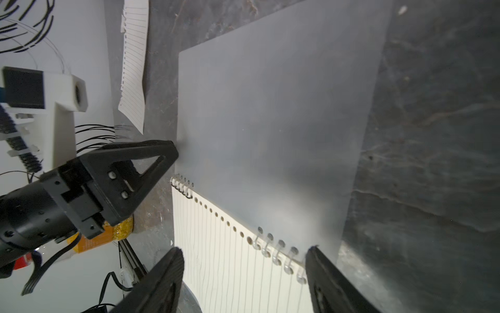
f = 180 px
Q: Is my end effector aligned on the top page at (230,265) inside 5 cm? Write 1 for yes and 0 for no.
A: 0
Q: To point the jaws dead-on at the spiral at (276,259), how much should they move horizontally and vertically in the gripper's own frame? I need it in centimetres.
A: You'd move 2.4 cm right and 3.7 cm down.
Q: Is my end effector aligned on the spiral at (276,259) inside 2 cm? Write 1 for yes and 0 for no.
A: 0
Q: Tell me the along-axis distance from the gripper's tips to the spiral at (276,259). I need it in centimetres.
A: Still 2.4 cm.
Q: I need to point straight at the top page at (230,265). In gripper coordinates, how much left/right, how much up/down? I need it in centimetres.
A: It's 1.5 cm left and 8.3 cm down.
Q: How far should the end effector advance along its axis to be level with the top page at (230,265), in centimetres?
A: Roughly 4.8 cm.
